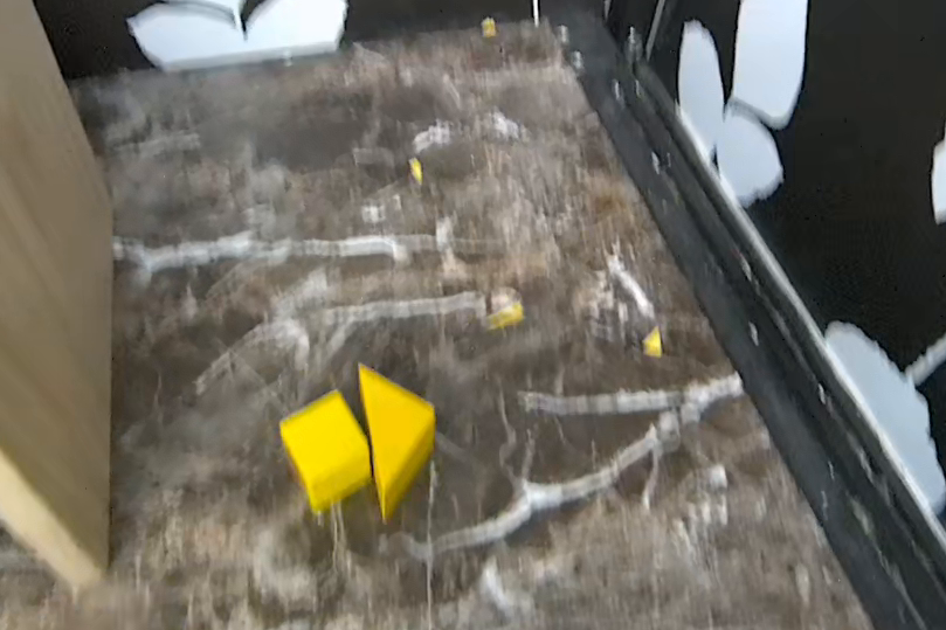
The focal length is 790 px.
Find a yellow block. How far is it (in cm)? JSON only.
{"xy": [325, 442], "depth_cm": 33.4}
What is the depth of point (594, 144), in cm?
50.9
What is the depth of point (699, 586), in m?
0.34
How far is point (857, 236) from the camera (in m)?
0.46
